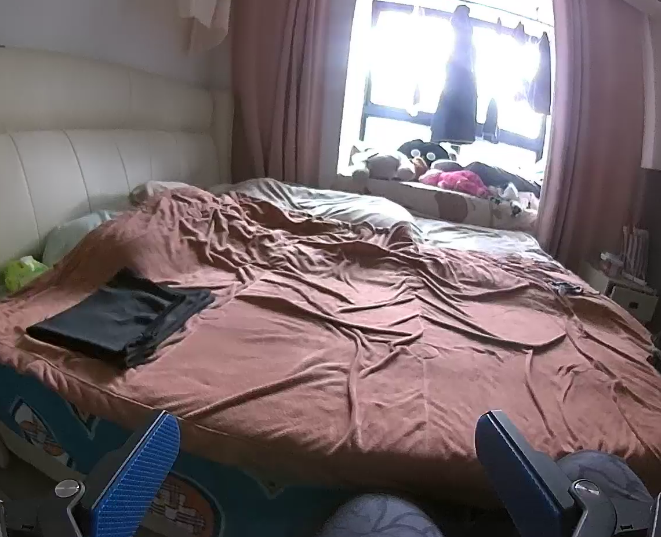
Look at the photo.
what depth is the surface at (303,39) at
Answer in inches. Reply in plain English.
The surface at (303,39) appears at a camera distance of 64.3 inches.
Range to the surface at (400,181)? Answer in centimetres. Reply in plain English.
From the lens, the surface at (400,181) is about 189.2 centimetres away.
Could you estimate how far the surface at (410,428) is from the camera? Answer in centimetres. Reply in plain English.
Along the camera's viewing axis, the surface at (410,428) is 37.3 centimetres out.
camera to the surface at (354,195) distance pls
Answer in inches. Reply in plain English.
Seen from the camera, the surface at (354,195) lies at a depth of 64.2 inches.
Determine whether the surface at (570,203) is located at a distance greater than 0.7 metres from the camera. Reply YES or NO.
YES
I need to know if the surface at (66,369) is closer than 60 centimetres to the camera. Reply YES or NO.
YES
